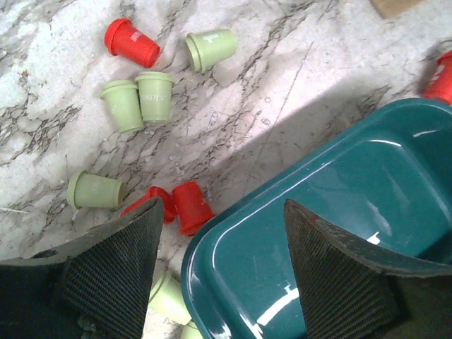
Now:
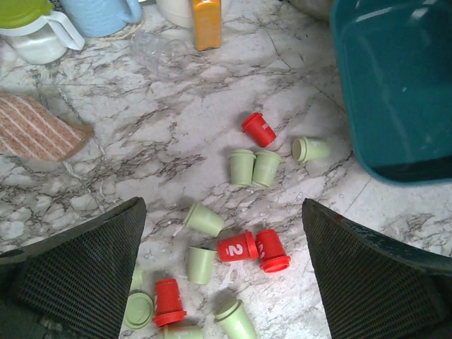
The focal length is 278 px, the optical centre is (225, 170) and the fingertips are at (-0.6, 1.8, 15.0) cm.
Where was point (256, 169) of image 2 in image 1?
[142, 102]
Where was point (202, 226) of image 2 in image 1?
[91, 201]
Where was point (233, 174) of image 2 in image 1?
[114, 119]
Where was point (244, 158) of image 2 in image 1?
[120, 93]
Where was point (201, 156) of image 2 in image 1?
[74, 107]
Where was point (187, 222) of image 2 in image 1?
[71, 201]
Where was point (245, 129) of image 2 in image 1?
[112, 50]
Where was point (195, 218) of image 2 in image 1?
[78, 195]
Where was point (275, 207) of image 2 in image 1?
[185, 142]
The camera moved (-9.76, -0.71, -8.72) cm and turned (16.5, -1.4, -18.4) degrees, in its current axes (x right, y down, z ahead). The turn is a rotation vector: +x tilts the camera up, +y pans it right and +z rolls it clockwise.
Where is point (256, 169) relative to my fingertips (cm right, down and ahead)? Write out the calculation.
Same point in image 1: (142, 102)
Lens distortion: small
With the camera's turn undone = (142, 102) rotated by (-16.5, 1.4, 18.4) degrees = (164, 162)
Shift in x = 164 - 256 = -92 px
Pixels from centre = 164 - 225 = -61 px
Depth = (focal length * move right - pixels from centre * move ahead) / shift = (278 * (-9.76) - (-61) * (-8.72)) / (-92) = (-2713.28 - 531.92) / (-92) = -3245.2 / (-92) = 35.3 cm
Right of the camera = (x - centre x) * depth / focal length = (256 - 225) * 35.3 / 278 = 3.9 cm
Down from the camera = (y - centre y) * depth / focal length = (169 - 170) * 35.3 / 278 = -0.1 cm
Offset = (right, down, depth) - fingertips = (3.9, -0.1, 35.3) - (-0.6, 1.8, 15.0) = (4.5, -1.9, 20.3) cm
If I closed now, would that point be between the fingertips? no
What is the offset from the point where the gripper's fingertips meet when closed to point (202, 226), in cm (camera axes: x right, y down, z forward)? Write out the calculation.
Same point in image 1: (91, 201)
Lens distortion: small
With the camera's turn undone = (91, 201) rotated by (-16.5, 1.4, 18.4) degrees = (76, 238)
Shift in x = 76 - 202 = -126 px
Pixels from centre = 76 - 225 = -149 px
Depth = (focal length * move right - pixels from centre * move ahead) / shift = (278 * (-9.76) - (-149) * (-8.72)) / (-126) = (-2713.28 - 1299.28) / (-126) = -4012.56 / (-126) = 31.8 cm
Right of the camera = (x - centre x) * depth / focal length = (202 - 225) * 31.8 / 278 = -2.6 cm
Down from the camera = (y - centre y) * depth / focal length = (226 - 170) * 31.8 / 278 = 6.4 cm
Offset = (right, down, depth) - fingertips = (-2.6, 6.4, 31.8) - (-0.6, 1.8, 15.0) = (-2.0, 4.6, 16.8) cm
If I closed now, would that point be between the fingertips? no
